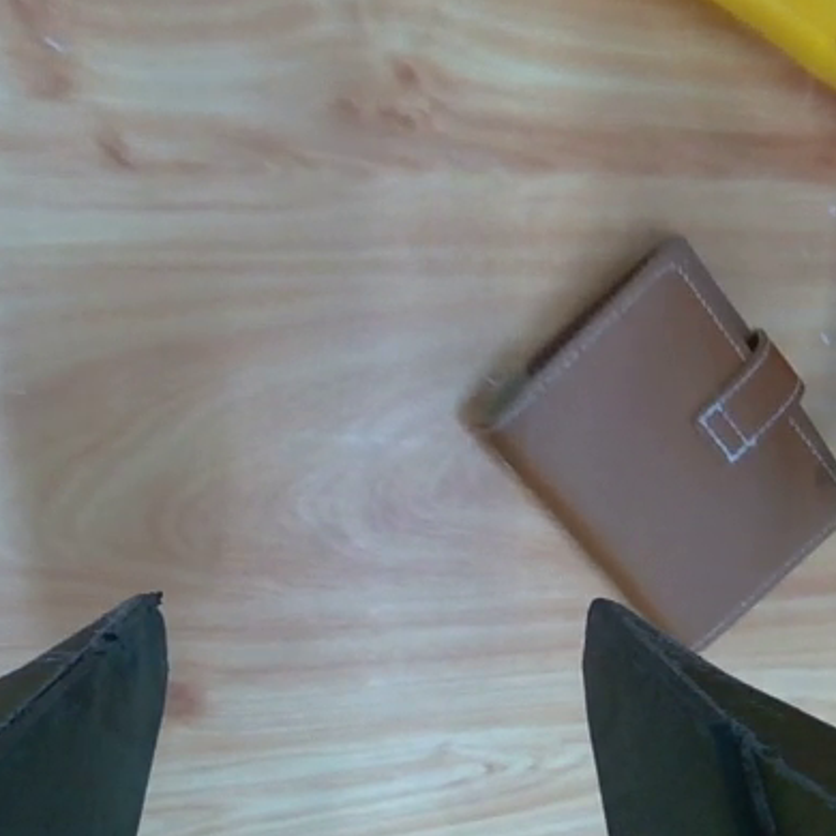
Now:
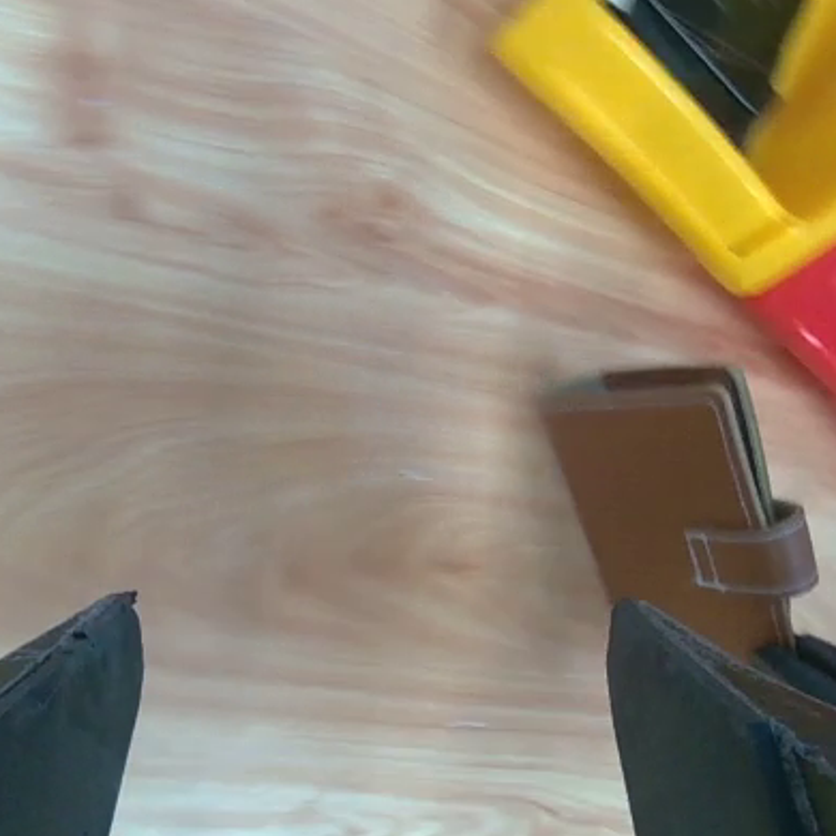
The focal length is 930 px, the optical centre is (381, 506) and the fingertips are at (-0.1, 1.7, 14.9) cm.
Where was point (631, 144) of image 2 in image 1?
out of view
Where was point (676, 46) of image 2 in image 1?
out of view
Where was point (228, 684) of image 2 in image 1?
[339, 642]
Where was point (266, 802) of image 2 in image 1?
[399, 754]
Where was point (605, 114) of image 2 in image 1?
out of view
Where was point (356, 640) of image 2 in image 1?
[463, 572]
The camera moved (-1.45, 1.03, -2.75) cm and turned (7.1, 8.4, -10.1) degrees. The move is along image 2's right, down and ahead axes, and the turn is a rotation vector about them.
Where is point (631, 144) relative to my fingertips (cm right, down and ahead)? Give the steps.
Match in image 1: out of view, so can't triangulate
Estimated depth ≈ 28.0 cm
Right of the camera = (x − centre x) × depth / focal length = (631 − 381) × 28.0 / 930 = 7.5 cm
Down from the camera = (y − centre y) × depth / focal length = (144 − 506) × 28.0 / 930 = -10.9 cm
From the fingertips = (right, down, depth) − fingertips = (7.5, -10.9, 28.0) − (-0.1, 1.7, 14.9) = (7.6, -12.6, 13.1) cm
Is that point where the fingertips would close? no
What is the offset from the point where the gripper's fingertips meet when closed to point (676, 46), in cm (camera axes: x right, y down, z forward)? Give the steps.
Match in image 1: out of view, so can't triangulate
Estimated depth ≈ 30.9 cm
Right of the camera ≈ 9.9 cm
Down from the camera ≈ -15.5 cm
From the fingertips = (right, down, depth) − fingertips = (9.9, -15.5, 30.9) − (-0.1, 1.7, 14.9) = (10.0, -17.2, 16.0) cm
Is that point where the fingertips would close? no
